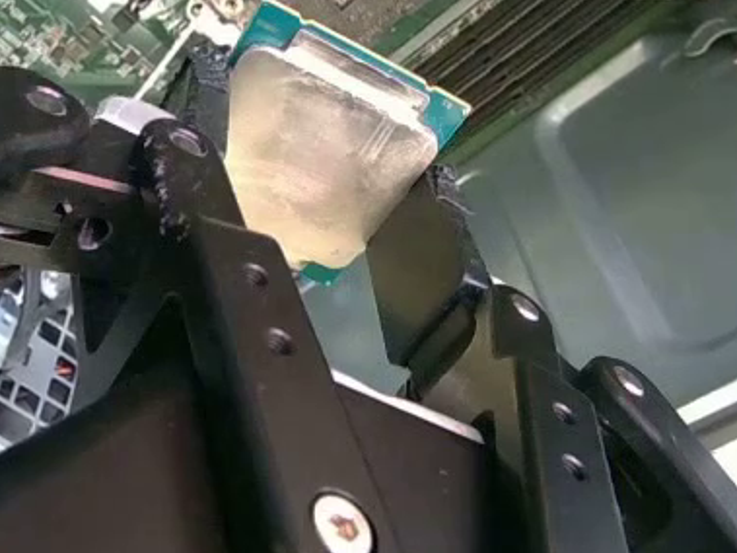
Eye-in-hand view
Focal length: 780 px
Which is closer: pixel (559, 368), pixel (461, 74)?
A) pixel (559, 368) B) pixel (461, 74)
A)
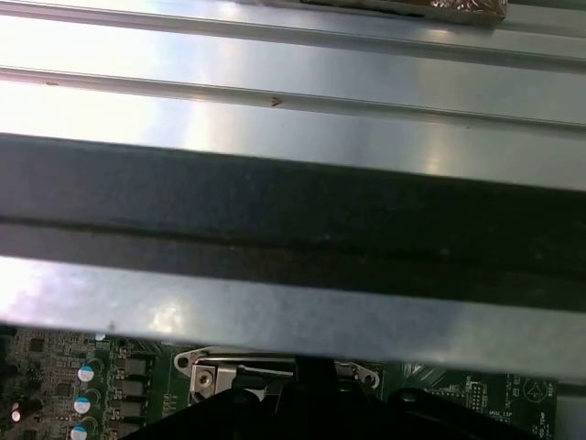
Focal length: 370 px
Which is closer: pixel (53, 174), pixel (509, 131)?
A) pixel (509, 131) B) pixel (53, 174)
B)
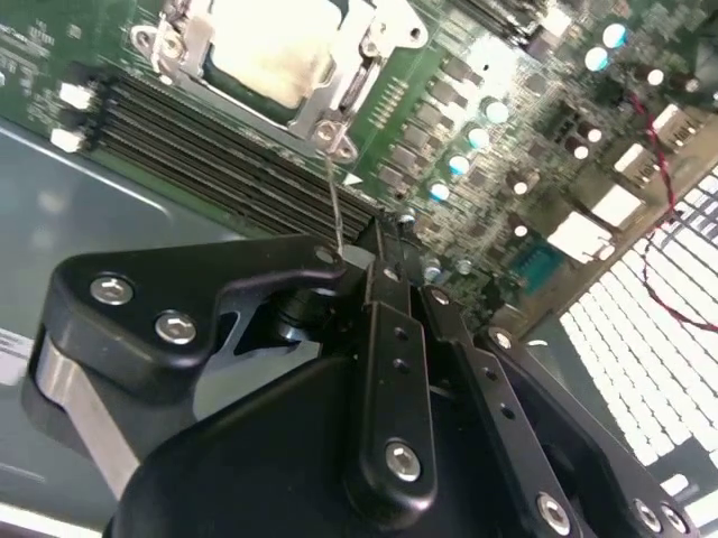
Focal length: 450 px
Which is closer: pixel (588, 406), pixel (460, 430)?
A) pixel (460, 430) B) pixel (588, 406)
A)
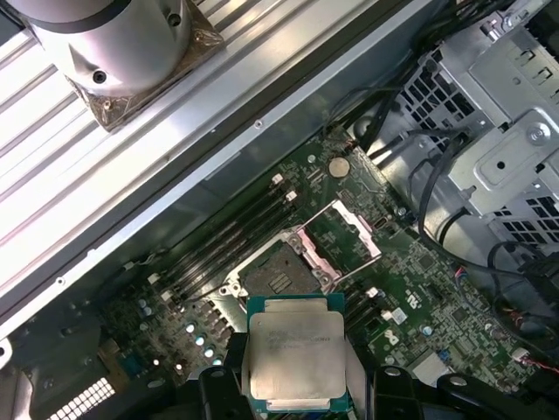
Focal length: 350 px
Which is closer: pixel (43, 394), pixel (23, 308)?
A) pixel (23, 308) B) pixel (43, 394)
A)
